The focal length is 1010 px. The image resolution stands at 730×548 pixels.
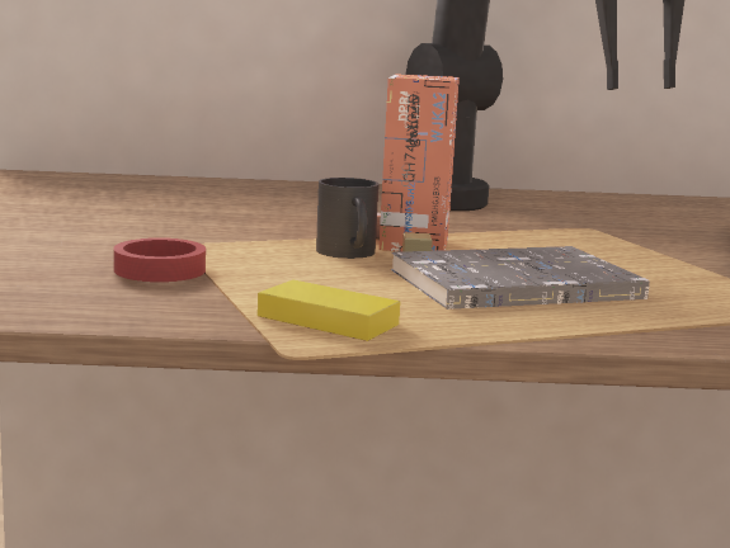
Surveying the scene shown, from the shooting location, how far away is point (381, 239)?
1189 millimetres

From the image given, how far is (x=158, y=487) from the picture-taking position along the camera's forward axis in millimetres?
1791

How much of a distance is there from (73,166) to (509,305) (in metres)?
0.922

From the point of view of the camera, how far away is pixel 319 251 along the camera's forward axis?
45.72 inches

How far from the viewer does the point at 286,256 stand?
113.8cm

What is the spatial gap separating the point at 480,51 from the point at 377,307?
679 millimetres

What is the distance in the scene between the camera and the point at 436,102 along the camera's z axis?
3.745 ft

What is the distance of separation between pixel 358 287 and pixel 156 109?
0.735 m

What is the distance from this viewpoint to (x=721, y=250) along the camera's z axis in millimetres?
1295

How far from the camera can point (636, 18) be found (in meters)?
1.617

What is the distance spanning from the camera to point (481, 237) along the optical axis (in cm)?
128.7

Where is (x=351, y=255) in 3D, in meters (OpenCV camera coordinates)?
(-0.016, -0.021, 1.145)

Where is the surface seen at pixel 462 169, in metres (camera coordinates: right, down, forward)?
(0.142, -0.152, 1.478)

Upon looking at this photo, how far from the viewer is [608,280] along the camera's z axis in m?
1.026

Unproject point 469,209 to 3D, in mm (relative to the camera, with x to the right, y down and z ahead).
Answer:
(150, -93, 1471)

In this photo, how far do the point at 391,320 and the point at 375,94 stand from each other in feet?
2.645
